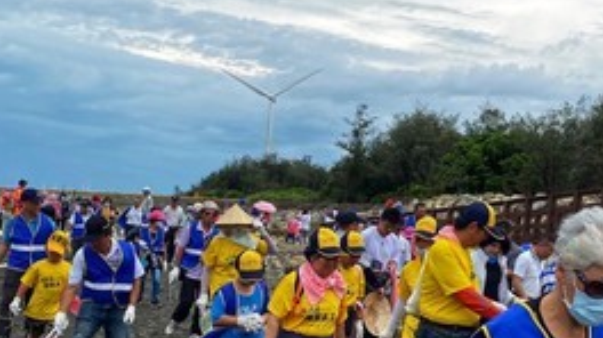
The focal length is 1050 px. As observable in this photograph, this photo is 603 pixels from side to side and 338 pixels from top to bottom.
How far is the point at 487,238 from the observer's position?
790cm

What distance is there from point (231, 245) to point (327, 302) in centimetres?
266

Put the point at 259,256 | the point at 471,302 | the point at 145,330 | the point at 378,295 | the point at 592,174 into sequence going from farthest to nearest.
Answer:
the point at 592,174, the point at 145,330, the point at 378,295, the point at 259,256, the point at 471,302

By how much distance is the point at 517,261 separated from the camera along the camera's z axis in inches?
388

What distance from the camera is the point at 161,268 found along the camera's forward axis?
65.8ft

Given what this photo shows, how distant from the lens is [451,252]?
7.02m

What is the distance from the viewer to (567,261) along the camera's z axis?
322cm

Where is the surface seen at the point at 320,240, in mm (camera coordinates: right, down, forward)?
(142, 522, 7556)

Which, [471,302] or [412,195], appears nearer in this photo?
[471,302]

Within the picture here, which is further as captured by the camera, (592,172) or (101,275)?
(592,172)

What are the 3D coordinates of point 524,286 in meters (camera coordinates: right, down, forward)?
(2.04, 1.07, 9.42)

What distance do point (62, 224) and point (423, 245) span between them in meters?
16.6

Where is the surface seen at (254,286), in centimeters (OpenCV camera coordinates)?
(-37, 94, 836)

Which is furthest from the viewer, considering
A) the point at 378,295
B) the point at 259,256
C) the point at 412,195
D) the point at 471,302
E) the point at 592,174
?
the point at 412,195

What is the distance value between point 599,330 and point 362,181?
74860mm

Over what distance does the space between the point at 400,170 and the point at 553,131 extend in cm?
2030

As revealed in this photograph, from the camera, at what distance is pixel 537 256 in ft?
33.9

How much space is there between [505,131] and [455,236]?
61.2 metres

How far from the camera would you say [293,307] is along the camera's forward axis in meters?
7.38

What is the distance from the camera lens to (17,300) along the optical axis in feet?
37.6

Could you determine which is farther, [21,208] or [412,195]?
[412,195]

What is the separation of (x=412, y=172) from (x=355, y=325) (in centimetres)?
6524

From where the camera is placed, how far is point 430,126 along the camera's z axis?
3004 inches
